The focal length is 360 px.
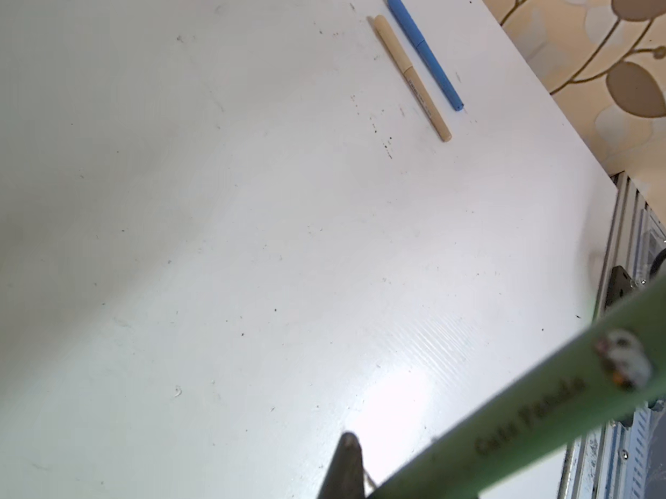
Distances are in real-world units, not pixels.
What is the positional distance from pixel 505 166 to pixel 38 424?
436 millimetres

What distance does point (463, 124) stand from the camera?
0.393m

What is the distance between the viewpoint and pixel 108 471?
20.1 centimetres

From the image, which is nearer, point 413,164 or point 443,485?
point 443,485

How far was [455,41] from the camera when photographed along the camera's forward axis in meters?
0.432

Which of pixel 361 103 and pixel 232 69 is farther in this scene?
pixel 361 103

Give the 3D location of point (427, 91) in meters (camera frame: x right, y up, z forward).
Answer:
(0.101, 0.156, 0.367)

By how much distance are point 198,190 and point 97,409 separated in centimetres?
12.6

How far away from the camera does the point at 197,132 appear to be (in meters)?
0.269

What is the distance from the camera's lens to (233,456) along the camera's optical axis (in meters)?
0.221

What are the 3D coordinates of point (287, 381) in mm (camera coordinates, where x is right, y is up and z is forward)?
(-27, -80, 243)

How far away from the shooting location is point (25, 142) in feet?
0.757

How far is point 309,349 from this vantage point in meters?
0.255

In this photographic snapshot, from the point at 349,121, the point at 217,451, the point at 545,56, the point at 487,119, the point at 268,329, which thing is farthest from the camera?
the point at 545,56

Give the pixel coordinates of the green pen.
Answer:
[529,416]

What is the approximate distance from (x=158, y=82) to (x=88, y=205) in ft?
0.301

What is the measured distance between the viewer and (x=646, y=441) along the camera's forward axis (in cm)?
36.7
